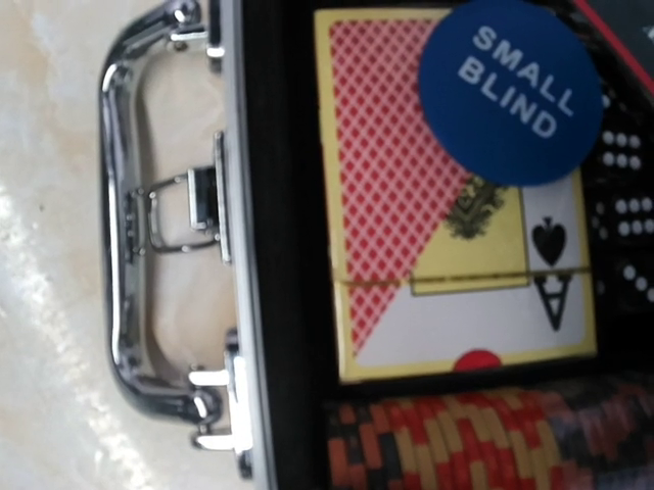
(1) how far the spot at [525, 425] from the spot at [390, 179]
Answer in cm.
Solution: Around 6.3 centimetres.
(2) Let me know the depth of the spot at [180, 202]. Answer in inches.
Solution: Around 5.6 inches.
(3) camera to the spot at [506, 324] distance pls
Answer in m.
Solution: Around 0.118 metres.
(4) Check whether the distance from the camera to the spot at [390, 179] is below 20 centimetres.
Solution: Yep.
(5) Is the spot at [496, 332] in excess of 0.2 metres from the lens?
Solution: Nope.
